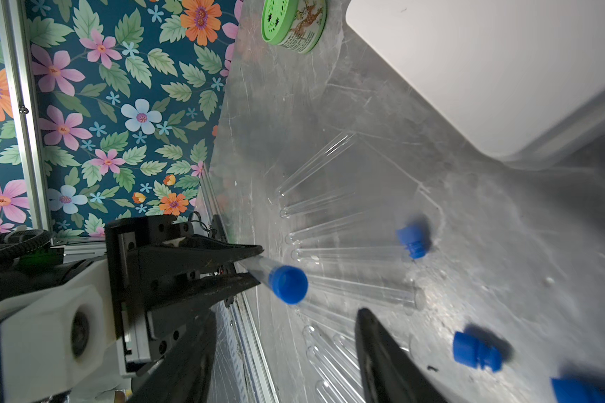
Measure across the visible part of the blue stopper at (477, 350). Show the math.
Actual span ≈ 1.4 cm
Edges: (472, 367), (481, 342)
Span in the image = √((481 − 472)² + (367 − 342)²) = 27 px
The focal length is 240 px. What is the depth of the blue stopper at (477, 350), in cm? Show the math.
Distance = focal length × actual span ÷ span in the image = 240 × 1.4 ÷ 27 = 12.4 cm
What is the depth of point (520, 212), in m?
0.13
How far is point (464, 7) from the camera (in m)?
0.11
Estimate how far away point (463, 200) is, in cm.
14.9
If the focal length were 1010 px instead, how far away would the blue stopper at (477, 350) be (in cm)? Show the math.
Distance = focal length × actual span ÷ span in the image = 1010 × 1.4 ÷ 27 = 52.4 cm
